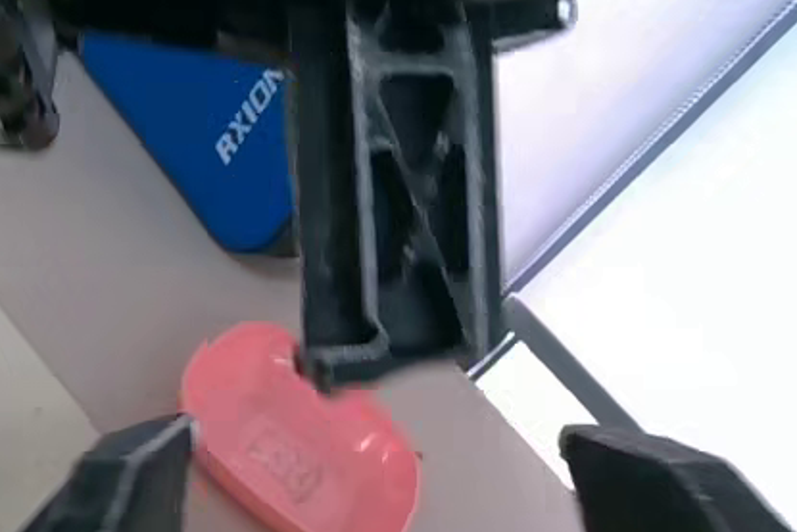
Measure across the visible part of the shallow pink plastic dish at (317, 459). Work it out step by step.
True span ≈ 15.2 cm
Endpoints: (188, 363), (408, 527)
Apparent span = √((408 − 188)² + (527 − 363)²) = 274 px
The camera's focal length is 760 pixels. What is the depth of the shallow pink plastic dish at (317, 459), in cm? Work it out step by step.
Depth = focal length × true span / apparent span = 760 × 15.2 / 274 = 42.2 cm
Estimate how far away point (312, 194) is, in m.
0.087
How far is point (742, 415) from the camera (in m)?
0.809
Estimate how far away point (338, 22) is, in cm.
8.5
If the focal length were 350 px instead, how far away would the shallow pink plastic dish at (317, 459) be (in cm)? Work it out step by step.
Depth = focal length × true span / apparent span = 350 × 15.2 / 274 = 19.4 cm
